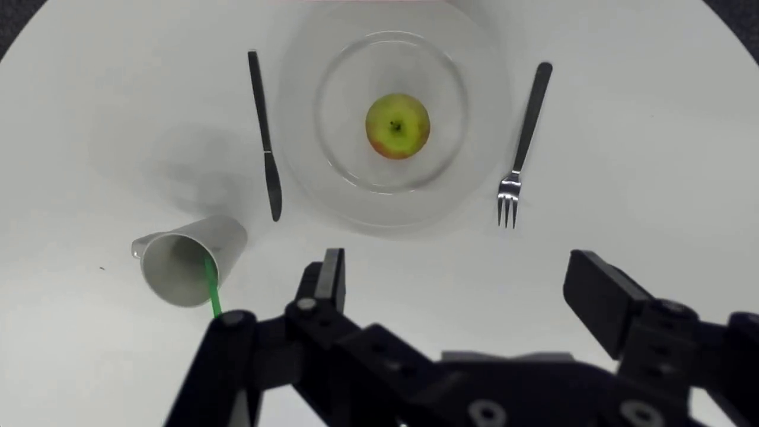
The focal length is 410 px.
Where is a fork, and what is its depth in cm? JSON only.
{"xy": [510, 187], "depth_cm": 48.2}
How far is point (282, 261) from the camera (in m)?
0.537
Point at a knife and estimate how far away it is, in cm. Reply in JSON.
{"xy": [270, 166], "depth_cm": 50.2}
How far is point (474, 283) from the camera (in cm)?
52.3
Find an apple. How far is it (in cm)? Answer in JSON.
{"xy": [396, 116], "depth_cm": 40.1}
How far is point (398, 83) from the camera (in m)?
0.453
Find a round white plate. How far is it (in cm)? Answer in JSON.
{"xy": [372, 49], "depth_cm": 44.3}
